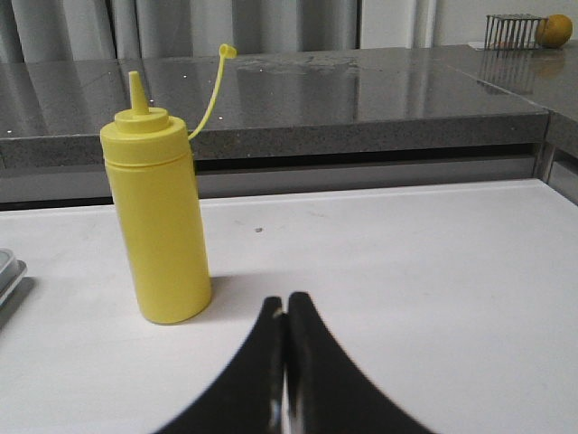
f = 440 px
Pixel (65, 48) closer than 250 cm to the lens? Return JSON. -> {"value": true}
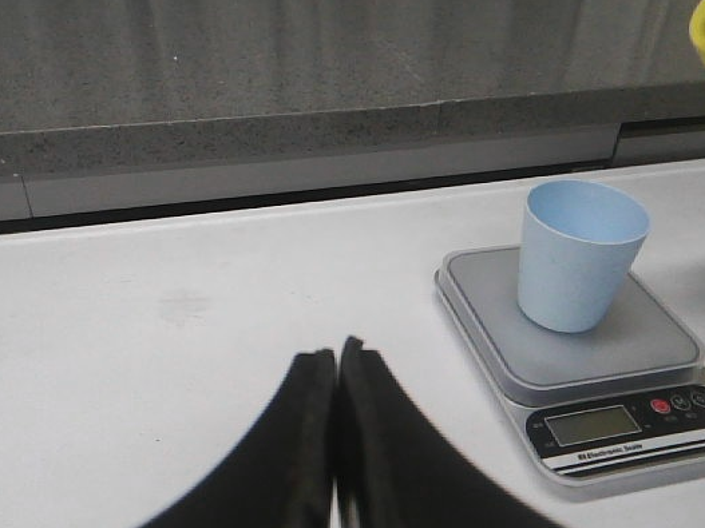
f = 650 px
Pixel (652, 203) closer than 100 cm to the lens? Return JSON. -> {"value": true}
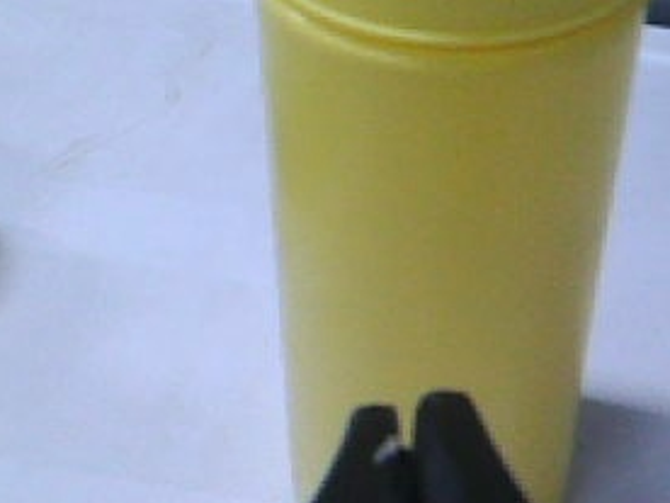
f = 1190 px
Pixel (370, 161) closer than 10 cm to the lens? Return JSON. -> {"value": false}
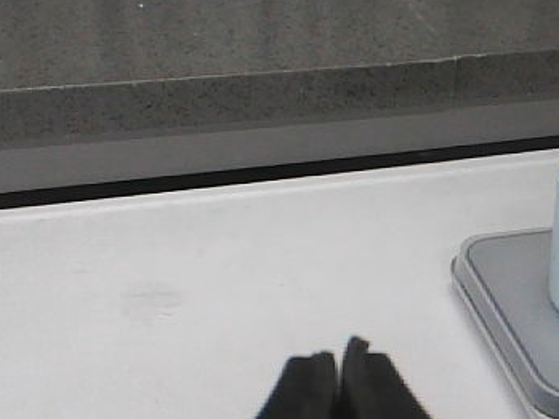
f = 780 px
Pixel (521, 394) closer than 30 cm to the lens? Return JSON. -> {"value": false}
